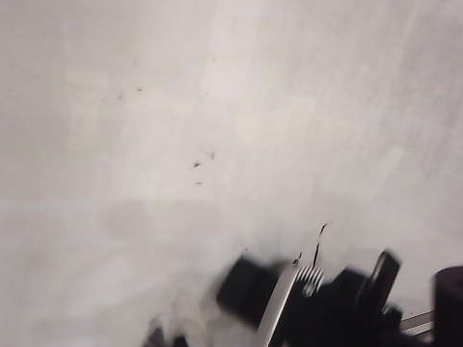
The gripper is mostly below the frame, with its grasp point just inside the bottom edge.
### How far is it, along the gripper's heading, from the fingertips to the eraser near (248,290) in centimetres? Roughly is fine.
21 cm

### How far is it, along the gripper's heading, from the fingertips to the whiteboard near (85,127) in centimetres? Roughly is fine.
17 cm

### How far is the whiteboard near (85,127) displaced sideways from the gripper fingers in centimetres? Roughly is fine.
6 cm to the left

